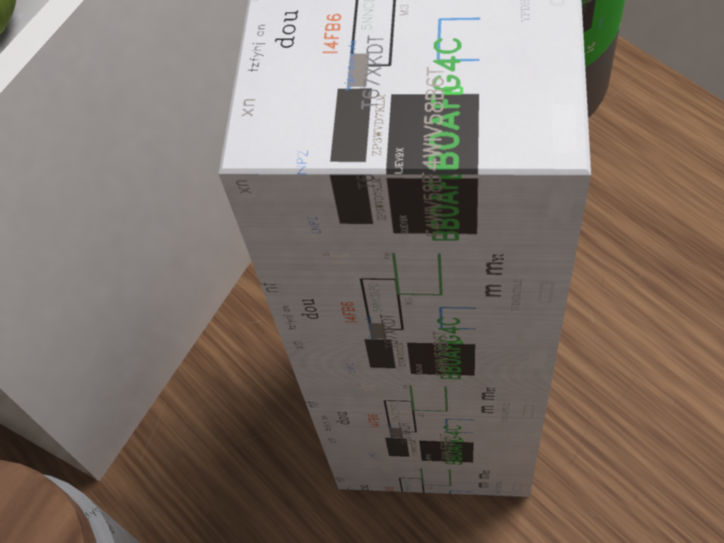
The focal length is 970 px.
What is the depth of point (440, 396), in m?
0.27
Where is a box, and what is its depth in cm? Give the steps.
Location: (414, 223)
Edges: (247, 248), (576, 248)
Span in the image = 576 - 247 = 329 px
Real span: about 6.9 cm
Depth = focal length * real span / span in the image = 970 * 6.9 / 329 = 20.3 cm
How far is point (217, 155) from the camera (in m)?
0.35
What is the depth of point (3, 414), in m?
0.35
